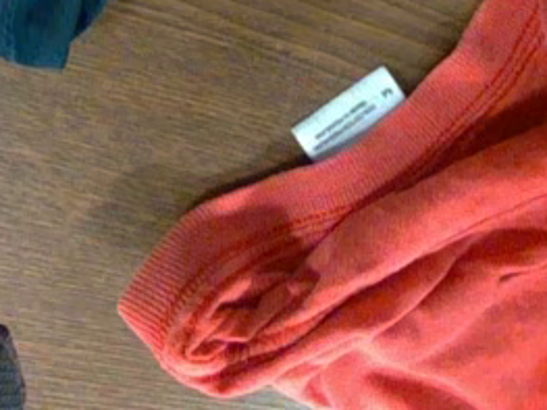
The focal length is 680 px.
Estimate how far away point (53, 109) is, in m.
0.183
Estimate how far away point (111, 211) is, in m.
0.194
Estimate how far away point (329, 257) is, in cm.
19.3
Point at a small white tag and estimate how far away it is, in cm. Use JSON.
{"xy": [354, 111], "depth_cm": 20.0}
